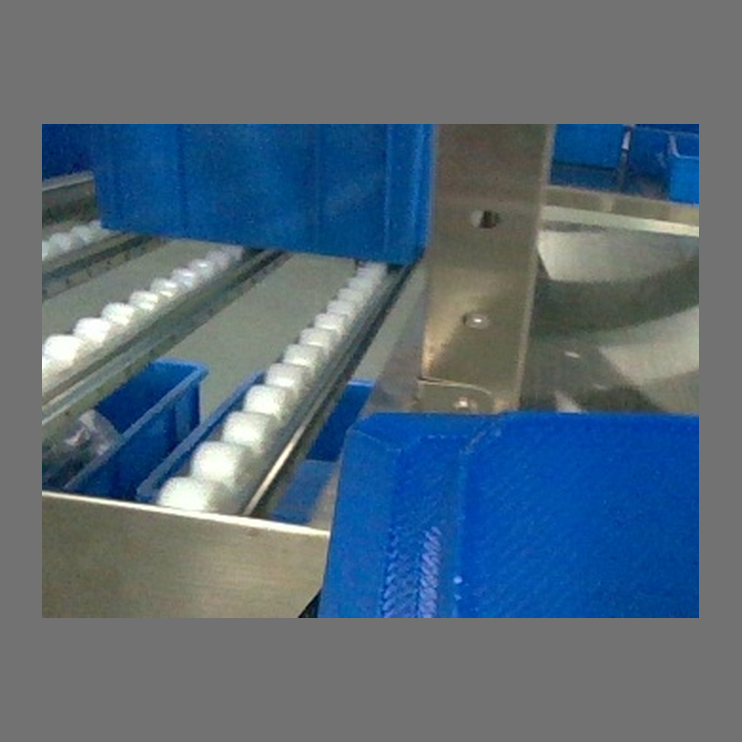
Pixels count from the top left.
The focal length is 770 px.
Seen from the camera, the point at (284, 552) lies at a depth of 287mm.
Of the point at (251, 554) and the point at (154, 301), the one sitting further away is the point at (154, 301).
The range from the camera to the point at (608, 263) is 878mm.
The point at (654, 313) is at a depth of 760mm.
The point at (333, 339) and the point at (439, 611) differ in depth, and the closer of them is the point at (439, 611).
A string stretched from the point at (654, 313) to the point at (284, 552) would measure 586mm.
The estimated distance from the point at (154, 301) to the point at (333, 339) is 147mm.
